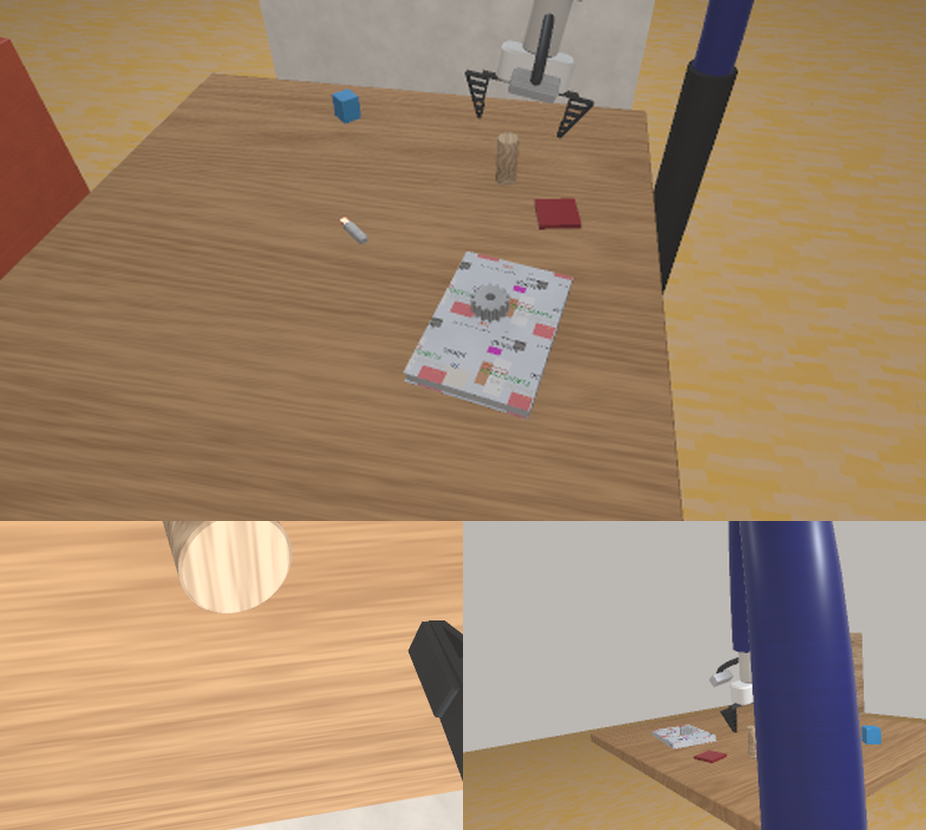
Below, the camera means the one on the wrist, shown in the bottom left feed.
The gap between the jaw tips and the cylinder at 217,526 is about 2.7 cm.
